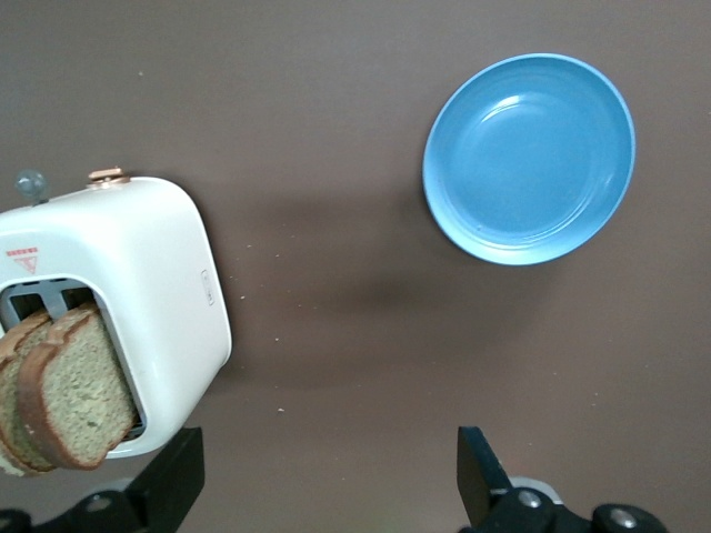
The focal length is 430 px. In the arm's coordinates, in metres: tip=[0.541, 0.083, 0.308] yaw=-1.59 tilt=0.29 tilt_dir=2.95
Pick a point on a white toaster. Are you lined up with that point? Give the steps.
White toaster: at (122, 243)
Going straight down, the gripper lands at: (364, 219)
Offset right in the picture ~ -0.177 m
Offset up in the picture ~ 0.022 m, ignoring height (the point only appears below the landing spot because of the viewpoint)
Picture right, in the arm's axes = (cos(yaw), sin(yaw)) = (cos(-1.59), sin(-1.59)) = (-0.019, -1.000)
Picture up, in the arm's axes = (-sin(yaw), cos(yaw)) = (1.000, -0.019)
Move = offset right * picture right + offset up * picture up = -0.177 * (-0.019, -1.000) + 0.022 * (1.000, -0.019) = (0.025, 0.177) m
Target = tip + move = (0.541, 0.083) + (0.025, 0.177) = (0.566, 0.260) m
Distance to move = sqrt(0.025**2 + 0.177**2) = 0.179 m
Lined up (within 0.02 m)? 0.179 >= 0.02, so no
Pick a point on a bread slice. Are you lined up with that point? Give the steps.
Bread slice: at (74, 402)
Going straight down, the gripper lands at: (364, 219)
Offset right in the picture ~ -0.200 m
Offset up in the picture ~ -0.077 m
Picture right, in the arm's axes = (cos(yaw), sin(yaw)) = (cos(-1.59), sin(-1.59)) = (-0.019, -1.000)
Picture up, in the arm's axes = (-sin(yaw), cos(yaw)) = (1.000, -0.019)
Move = offset right * picture right + offset up * picture up = -0.200 * (-0.019, -1.000) + (-0.077) * (1.000, -0.019) = (-0.073, 0.201) m
Target = tip + move = (0.541, 0.083) + (-0.073, 0.201) = (0.468, 0.284) m
Distance to move = sqrt((-0.073)**2 + 0.201**2) = 0.214 m
Lined up (within 0.02 m)? 0.214 >= 0.02, so no
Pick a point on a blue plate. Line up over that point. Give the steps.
Blue plate: at (529, 152)
Going straight down, the gripper lands at: (364, 219)
Offset right in the picture ~ 0.165 m
Offset up in the picture ~ 0.069 m
Picture right, in the arm's axes = (cos(yaw), sin(yaw)) = (cos(-1.59), sin(-1.59)) = (-0.019, -1.000)
Picture up, in the arm's axes = (-sin(yaw), cos(yaw)) = (1.000, -0.019)
Move = offset right * picture right + offset up * picture up = 0.165 * (-0.019, -1.000) + 0.069 * (1.000, -0.019) = (0.066, -0.166) m
Target = tip + move = (0.541, 0.083) + (0.066, -0.166) = (0.607, -0.083) m
Distance to move = sqrt(0.066**2 + (-0.166)**2) = 0.179 m
Lined up before the move (within 0.02 m)? 0.179 >= 0.02, so no
